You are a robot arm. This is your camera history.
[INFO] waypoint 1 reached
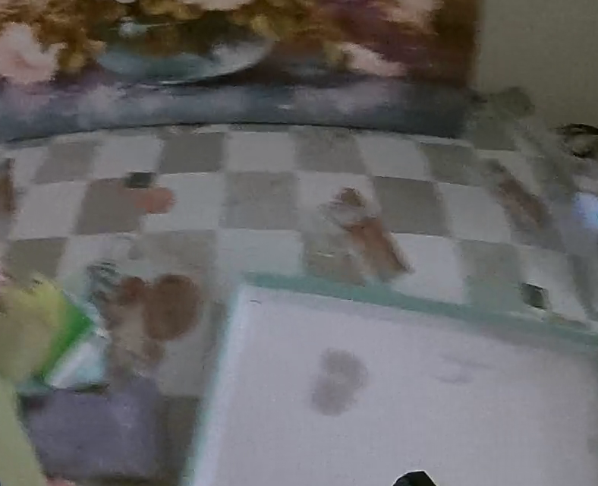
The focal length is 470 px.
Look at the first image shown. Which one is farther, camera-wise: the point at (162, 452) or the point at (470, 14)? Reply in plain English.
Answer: The farther one is the point at (470, 14).
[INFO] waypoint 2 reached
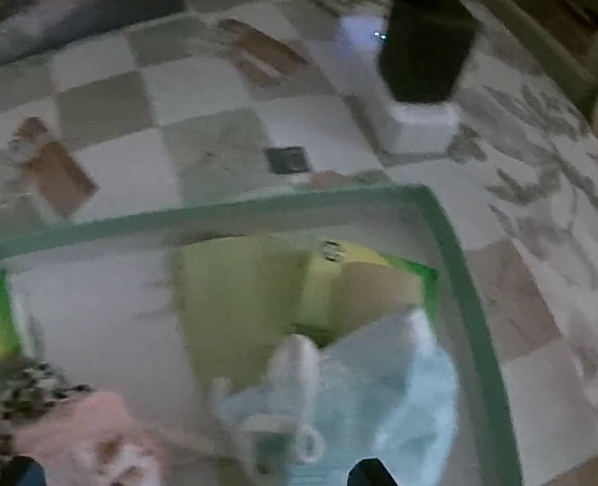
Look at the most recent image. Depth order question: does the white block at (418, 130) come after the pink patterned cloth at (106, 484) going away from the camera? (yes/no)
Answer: Yes
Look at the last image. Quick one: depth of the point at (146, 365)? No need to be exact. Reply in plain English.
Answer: Around 0.20 meters.
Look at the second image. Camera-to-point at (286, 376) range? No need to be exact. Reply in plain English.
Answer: It's about 0.16 meters away.
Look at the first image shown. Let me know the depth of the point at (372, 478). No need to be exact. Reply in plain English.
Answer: The point at (372, 478) sits about 0.24 meters away.
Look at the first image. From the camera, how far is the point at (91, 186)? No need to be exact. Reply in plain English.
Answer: Maybe 0.39 meters.
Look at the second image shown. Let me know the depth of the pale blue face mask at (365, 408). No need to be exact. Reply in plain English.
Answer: Roughly 0.16 meters from the viewpoint.
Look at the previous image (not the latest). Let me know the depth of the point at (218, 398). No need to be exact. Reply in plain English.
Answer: Close to 0.25 meters.
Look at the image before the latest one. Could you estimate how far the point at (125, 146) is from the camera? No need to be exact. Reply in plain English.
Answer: Around 0.43 meters.
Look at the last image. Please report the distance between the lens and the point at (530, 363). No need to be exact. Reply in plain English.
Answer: It's roughly 0.23 meters from the lens.
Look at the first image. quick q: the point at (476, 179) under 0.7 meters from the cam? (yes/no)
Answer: Yes
